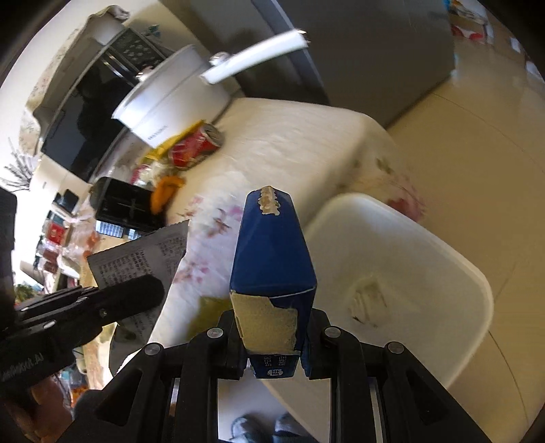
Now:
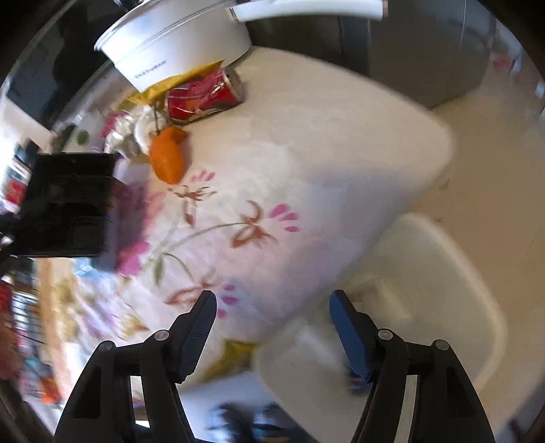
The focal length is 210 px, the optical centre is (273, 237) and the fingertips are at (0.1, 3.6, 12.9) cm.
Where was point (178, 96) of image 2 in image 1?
[178, 150]
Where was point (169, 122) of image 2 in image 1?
[175, 170]
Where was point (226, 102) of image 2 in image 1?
[209, 149]
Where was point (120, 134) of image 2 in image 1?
[143, 181]
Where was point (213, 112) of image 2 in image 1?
[202, 158]
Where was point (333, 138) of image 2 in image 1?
[272, 157]
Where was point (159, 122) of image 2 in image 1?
[168, 170]
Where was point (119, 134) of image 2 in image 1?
[142, 181]
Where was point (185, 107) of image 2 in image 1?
[183, 158]
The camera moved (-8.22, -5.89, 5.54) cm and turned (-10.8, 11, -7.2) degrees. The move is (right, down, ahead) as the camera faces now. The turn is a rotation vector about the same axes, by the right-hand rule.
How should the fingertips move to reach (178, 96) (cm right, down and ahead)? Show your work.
In image 1: (178, 150)
Lens distortion: large, but it has little effect on this depth
Without the rotation = (178, 150) rotated by (10.8, -11, 7.2) degrees = (126, 67)
Disparity in x = 126 - 178 = -52 px
Pixels from centre = 126 - 273 = -147 px
Depth = (focal length * move right - pixels from centre * move ahead) / disparity = (210 * (-8.22) - (-147) * 5.54) / (-52) = (-1726.2 - (-814.38)) / (-52) = -911.82 / (-52) = 17.5 cm
Right of the camera ≈ -10.5 cm
Down from the camera ≈ -15.6 cm
Offset = (right, down, depth) - fingertips = (-10.5, -15.6, 17.5) - (0.1, 3.6, 12.9) = (-10.6, -19.2, 4.6) cm
Is that point where the fingertips would close? no
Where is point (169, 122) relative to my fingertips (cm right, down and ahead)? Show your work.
In image 1: (175, 170)
Lens distortion: large, but it has little effect on this depth
Without the rotation = (175, 170) rotated by (10.8, -11, 7.2) degrees = (122, 93)
Disparity in x = 122 - 169 = -47 px
Pixels from centre = 122 - 273 = -151 px
Depth = (focal length * move right - pixels from centre * move ahead) / disparity = (210 * (-8.22) - (-151) * 5.54) / (-47) = (-1726.2 - (-836.54)) / (-47) = -889.66 / (-47) = 18.9 cm
Right of the camera ≈ -11.8 cm
Down from the camera ≈ -12.9 cm
Offset = (right, down, depth) - fingertips = (-11.8, -12.9, 18.9) - (0.1, 3.6, 12.9) = (-11.9, -16.5, 6.0) cm
Is that point where the fingertips would close? no
